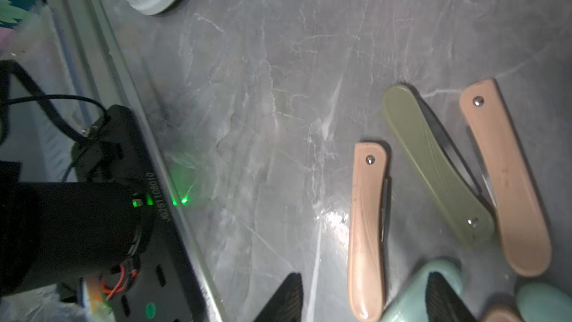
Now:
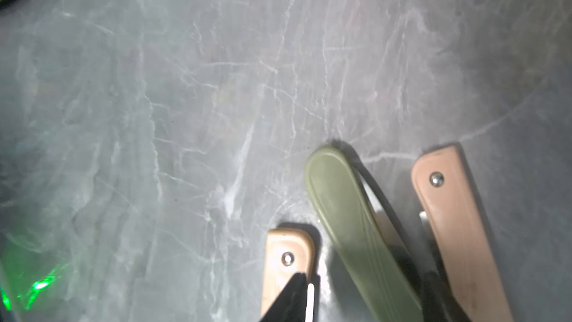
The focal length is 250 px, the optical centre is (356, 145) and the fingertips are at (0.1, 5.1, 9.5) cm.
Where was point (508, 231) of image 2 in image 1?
[533, 140]
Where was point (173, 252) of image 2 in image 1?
[285, 164]
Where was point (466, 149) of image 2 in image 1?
[500, 83]
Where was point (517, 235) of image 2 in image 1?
[540, 143]
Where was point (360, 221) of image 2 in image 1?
[422, 132]
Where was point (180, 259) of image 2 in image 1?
[290, 168]
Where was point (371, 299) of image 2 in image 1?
[430, 181]
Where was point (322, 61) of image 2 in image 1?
[392, 29]
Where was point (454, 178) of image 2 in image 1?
[491, 100]
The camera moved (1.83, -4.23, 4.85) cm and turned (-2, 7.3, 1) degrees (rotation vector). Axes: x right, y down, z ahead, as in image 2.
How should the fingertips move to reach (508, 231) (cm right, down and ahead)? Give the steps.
Same point in image 1: (533, 140)
Lens distortion: small
Without the rotation = (533, 140) rotated by (2, -7.3, -1) degrees = (489, 129)
Disparity in y = 129 - 231 = -102 px
Pixels from centre = 129 - 145 = -16 px
Depth = (focal length * move down - pixels from centre * move ahead) / disparity = (250 * (-4.23) - (-16) * 4.85) / (-102) = (-1057.5 - (-77.6)) / (-102) = -979.9 / (-102) = 9.6 cm
Right of the camera: about 5.9 cm
Down from the camera: about 3.1 cm
Offset = (right, down, depth) - fingertips = (5.9, 3.1, 9.6) - (0.1, 5.1, 9.5) = (5.8, -2.0, 0.1) cm
Is that point where the fingertips would close? no
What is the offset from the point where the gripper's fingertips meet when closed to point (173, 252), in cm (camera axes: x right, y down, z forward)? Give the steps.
Same point in image 1: (285, 164)
Lens distortion: small
Without the rotation = (285, 164) rotated by (2, -7.3, -1) degrees = (250, 157)
Disparity in y = 157 - 252 = -95 px
Pixels from centre = 157 - 145 = 12 px
Depth = (focal length * move down - pixels from centre * move ahead) / disparity = (250 * (-4.23) - 12 * 4.85) / (-95) = (-1057.5 - 58.2) / (-95) = -1115.7 / (-95) = 11.7 cm
Right of the camera: about -8.6 cm
Down from the camera: about 4.7 cm
Offset = (right, down, depth) - fingertips = (-8.6, 4.7, 11.7) - (0.1, 5.1, 9.5) = (-8.7, -0.4, 2.2) cm
Is that point where the fingertips would close? no
